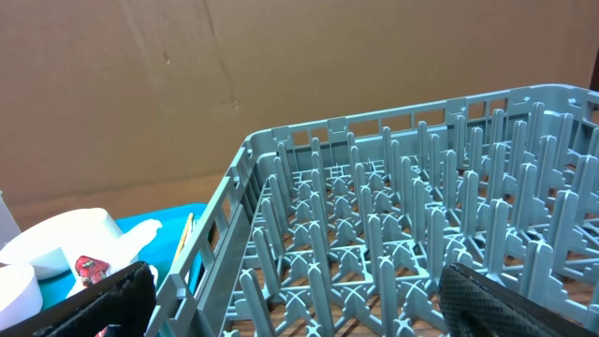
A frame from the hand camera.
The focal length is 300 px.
Is the spot at (400, 19) less than 50 inches out from the lens? True or false?
Answer: True
Depth order question: does the spot at (435, 105) come after the spot at (547, 195) going away from the camera? True or false?
Answer: True
which is nearer, the spot at (424, 221) or the spot at (286, 36)
Use a full sentence.
Answer: Looking at the spot at (424, 221) and the spot at (286, 36), what sits nearer the lens is the spot at (424, 221).
How far from the camera would you say the spot at (258, 30) is? [inches] Use a full sentence.
Answer: From the viewpoint of this photo, the spot at (258, 30) is 21.1 inches away.
